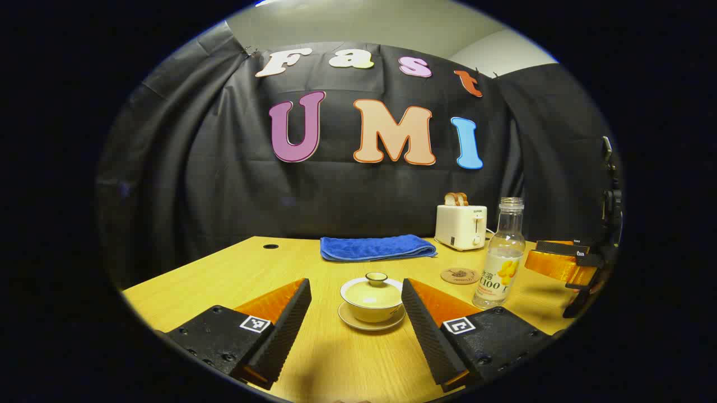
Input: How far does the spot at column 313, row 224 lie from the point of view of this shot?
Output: It's 693 mm away.
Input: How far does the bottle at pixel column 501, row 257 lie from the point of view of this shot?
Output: It's 168 mm away.
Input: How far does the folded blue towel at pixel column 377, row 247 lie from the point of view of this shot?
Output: It's 509 mm away.
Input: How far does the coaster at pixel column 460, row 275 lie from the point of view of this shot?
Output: It's 311 mm away.
